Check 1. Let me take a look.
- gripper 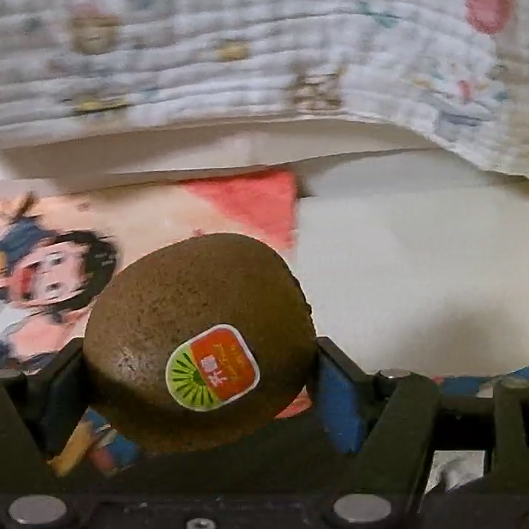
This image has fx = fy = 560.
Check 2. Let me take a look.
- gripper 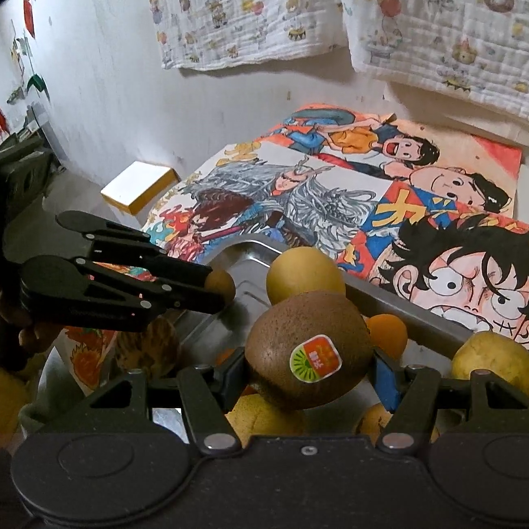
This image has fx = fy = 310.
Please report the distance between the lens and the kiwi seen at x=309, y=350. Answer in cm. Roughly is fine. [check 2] 12
